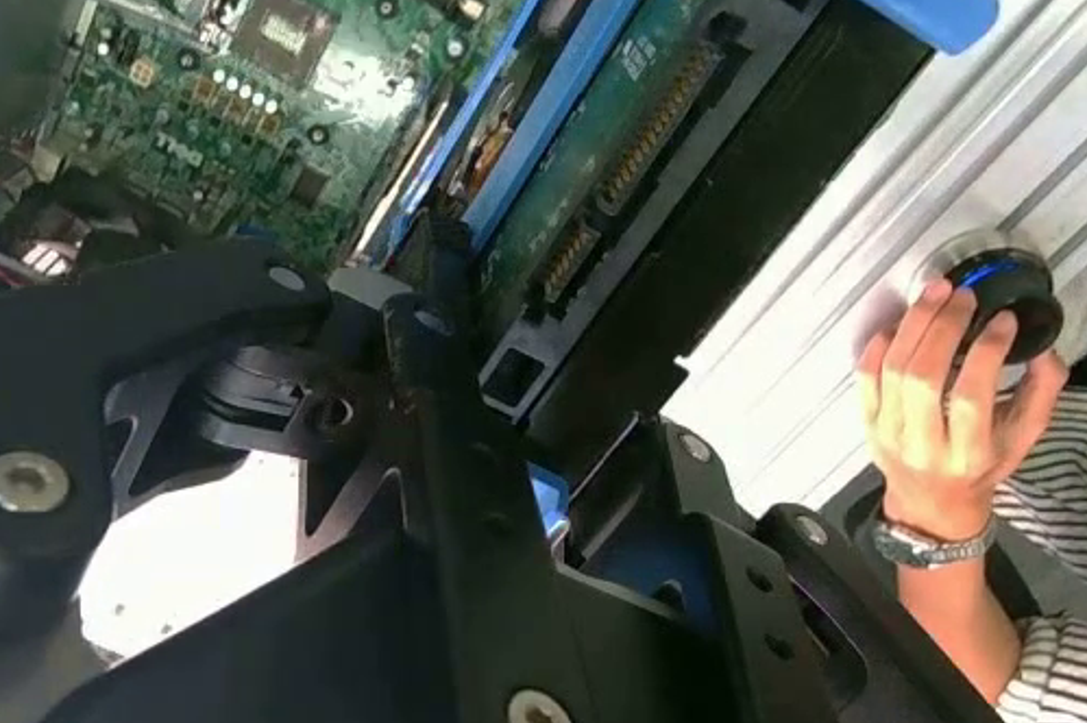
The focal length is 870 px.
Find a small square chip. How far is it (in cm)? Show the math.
Pixel: (286, 33)
Edge pixels: (247, 14), (321, 55)
Apparent size = √((321 - 247)² + (55 - 14)²) = 85 px
Real size ≈ 4.0 cm
Distance = focal length × real size / apparent size = 870 × 4.0 / 85 = 40.9 cm
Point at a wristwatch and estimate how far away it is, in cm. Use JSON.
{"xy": [911, 549], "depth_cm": 57.2}
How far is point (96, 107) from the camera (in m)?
0.453
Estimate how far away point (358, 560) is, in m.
0.079
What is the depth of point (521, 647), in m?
0.069
